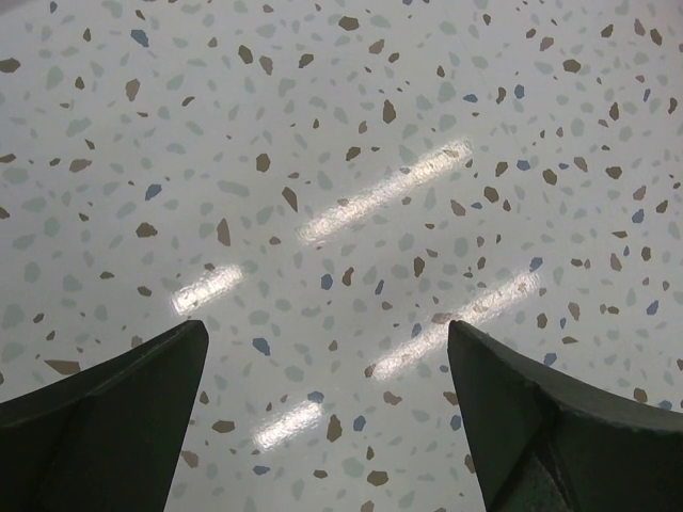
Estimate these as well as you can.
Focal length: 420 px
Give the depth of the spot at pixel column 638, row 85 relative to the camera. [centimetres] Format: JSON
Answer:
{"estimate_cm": 46.8}
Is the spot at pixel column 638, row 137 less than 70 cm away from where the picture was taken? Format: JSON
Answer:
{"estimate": true}
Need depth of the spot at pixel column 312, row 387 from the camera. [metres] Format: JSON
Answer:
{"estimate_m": 0.411}
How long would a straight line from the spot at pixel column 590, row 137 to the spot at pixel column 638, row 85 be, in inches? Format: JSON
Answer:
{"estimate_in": 3.4}
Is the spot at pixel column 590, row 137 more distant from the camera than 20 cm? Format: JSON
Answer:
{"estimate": true}
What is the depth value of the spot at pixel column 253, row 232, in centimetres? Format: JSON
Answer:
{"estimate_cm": 41.2}
